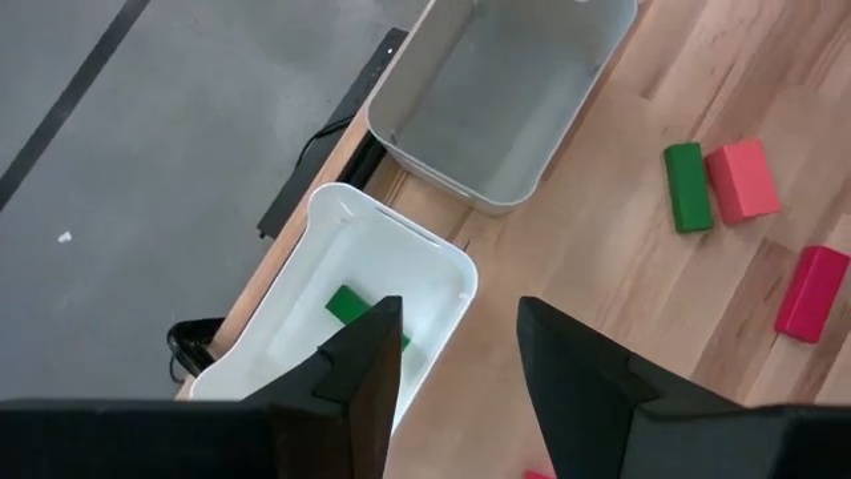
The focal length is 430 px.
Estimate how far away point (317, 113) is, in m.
1.285
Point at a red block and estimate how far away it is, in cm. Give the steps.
Position in the image: (822, 264)
Opposite edges: (794, 336), (829, 249)
Apparent size = sqrt((829 - 794)^2 + (336 - 249)^2) = 94 px
Actual size: about 7.5 cm
Depth = focal length * actual size / apparent size = 430 * 7.5 / 94 = 34.3 cm
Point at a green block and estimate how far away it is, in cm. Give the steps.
Position in the image: (684, 157)
Opposite edges: (681, 143), (695, 230)
Apparent size = sqrt((695 - 681)^2 + (230 - 143)^2) = 88 px
Actual size: about 7.4 cm
Depth = focal length * actual size / apparent size = 430 * 7.4 / 88 = 36.2 cm
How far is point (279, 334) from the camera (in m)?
0.375
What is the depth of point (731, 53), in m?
0.378
